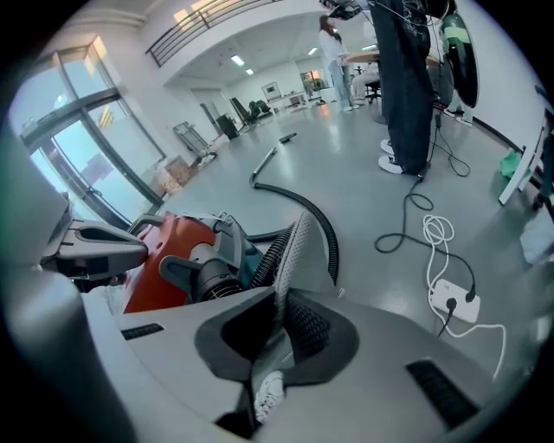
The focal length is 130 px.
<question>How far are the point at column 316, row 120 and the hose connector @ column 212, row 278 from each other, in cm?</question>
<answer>Close to 232.3 cm.</answer>
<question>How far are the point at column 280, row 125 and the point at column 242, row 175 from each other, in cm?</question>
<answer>Close to 171.6 cm.</answer>
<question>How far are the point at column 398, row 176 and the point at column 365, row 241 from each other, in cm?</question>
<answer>Close to 48.6 cm.</answer>
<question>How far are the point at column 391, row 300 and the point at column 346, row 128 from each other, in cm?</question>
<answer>Close to 159.0 cm.</answer>
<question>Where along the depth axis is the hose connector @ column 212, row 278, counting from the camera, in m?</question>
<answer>It's roughly 0.131 m from the lens.</answer>
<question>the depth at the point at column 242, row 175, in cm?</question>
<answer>Around 122.0 cm.</answer>
